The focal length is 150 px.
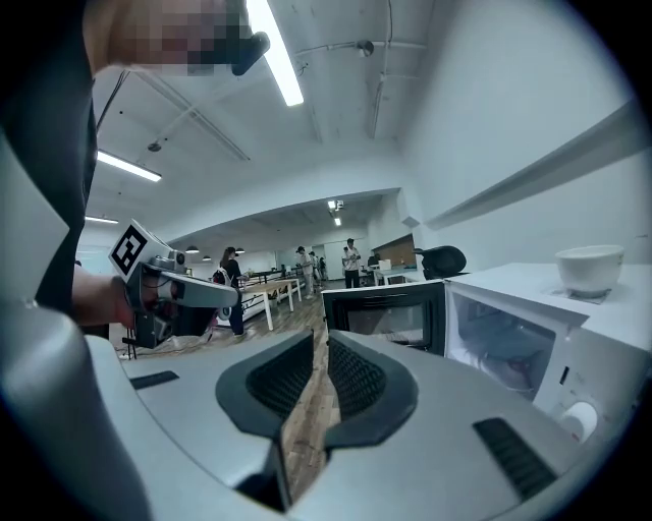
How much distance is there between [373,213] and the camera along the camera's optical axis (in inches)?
178.35

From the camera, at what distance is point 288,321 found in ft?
9.791

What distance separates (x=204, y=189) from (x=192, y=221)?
2.768 feet

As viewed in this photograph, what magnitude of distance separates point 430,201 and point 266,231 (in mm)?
4501

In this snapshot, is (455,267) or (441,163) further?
(441,163)

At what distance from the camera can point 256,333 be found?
2451 millimetres

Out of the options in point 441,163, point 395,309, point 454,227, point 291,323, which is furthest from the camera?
point 291,323

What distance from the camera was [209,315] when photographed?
0.182m

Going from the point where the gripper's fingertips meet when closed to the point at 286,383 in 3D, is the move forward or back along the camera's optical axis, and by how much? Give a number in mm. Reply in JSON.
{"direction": "back", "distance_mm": 33}

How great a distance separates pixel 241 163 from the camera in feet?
9.281

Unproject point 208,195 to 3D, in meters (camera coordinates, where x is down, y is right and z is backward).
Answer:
(-1.425, -2.698, -2.991)

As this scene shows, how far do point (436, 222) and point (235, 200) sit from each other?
3.710 m

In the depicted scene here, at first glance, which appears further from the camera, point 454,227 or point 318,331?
point 318,331

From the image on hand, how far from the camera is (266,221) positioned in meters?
4.500

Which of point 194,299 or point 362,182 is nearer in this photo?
point 194,299

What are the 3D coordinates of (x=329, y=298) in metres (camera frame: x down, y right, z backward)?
(0.131, 0.020, -0.463)

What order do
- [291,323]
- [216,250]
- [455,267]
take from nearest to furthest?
[455,267]
[291,323]
[216,250]

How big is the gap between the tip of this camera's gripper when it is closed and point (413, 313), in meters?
0.398

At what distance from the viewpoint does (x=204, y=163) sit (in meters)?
2.633

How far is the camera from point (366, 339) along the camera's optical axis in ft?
0.289

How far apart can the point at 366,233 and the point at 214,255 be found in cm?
486.9

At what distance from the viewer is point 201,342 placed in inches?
78.97

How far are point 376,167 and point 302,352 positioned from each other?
298.7cm

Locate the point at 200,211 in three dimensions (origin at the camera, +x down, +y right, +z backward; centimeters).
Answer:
(-108.9, -295.6, -304.7)

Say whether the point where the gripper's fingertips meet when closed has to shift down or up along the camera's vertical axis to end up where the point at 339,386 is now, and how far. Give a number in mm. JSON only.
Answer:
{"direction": "down", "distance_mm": 37}

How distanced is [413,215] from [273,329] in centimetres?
315.0

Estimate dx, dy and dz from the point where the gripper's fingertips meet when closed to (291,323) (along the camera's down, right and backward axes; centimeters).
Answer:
(127.8, -61.2, -277.3)
